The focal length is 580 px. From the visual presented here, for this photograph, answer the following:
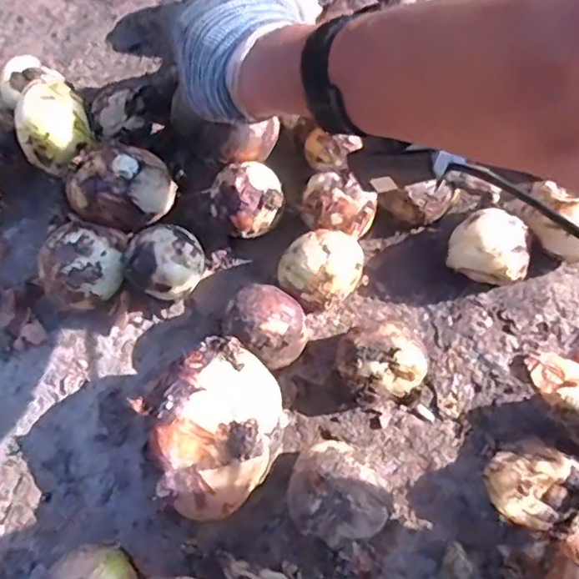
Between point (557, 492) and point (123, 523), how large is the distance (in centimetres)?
29.9

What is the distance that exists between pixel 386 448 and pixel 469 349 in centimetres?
10.1

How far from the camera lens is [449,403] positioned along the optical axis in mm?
438

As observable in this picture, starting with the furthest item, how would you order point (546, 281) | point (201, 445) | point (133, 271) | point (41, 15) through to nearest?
point (41, 15) → point (546, 281) → point (133, 271) → point (201, 445)

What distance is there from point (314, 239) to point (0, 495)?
0.964ft

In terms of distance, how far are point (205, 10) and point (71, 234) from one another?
18.7 cm

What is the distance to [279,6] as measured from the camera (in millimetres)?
399

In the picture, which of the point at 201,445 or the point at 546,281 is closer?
the point at 201,445

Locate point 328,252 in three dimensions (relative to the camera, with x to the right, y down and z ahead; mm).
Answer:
(28, -26, 415)

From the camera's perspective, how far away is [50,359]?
0.455 m

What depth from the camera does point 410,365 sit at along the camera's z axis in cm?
40.4

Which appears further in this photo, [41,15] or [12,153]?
[41,15]

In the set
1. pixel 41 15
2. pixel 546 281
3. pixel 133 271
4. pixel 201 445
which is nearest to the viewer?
pixel 201 445

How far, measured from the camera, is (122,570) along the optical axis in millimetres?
378

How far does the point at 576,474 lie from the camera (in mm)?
391

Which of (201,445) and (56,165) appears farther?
(56,165)

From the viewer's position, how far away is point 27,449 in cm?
43.4

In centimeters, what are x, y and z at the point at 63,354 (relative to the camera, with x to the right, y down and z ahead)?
(-17.7, 5.1, 45.5)

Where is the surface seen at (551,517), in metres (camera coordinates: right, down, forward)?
(0.174, 0.151, 0.385)

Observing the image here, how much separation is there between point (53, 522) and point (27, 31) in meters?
0.454

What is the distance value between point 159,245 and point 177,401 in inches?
4.70

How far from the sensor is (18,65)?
500 millimetres

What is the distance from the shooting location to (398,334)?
0.409m
